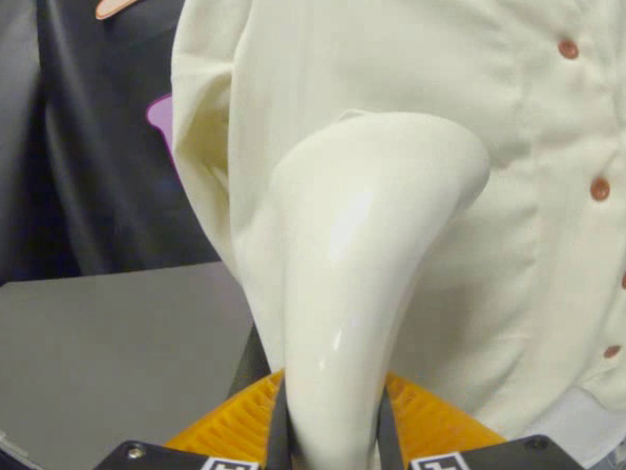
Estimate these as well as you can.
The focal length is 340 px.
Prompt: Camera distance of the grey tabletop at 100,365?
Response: 20.5 centimetres.

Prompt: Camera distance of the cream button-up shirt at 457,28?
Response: 14.7 centimetres.

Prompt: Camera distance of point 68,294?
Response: 34.3 centimetres.

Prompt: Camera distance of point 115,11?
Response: 41.4 centimetres.

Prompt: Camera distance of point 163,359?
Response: 20.7 centimetres.

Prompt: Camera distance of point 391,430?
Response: 8.7 centimetres.

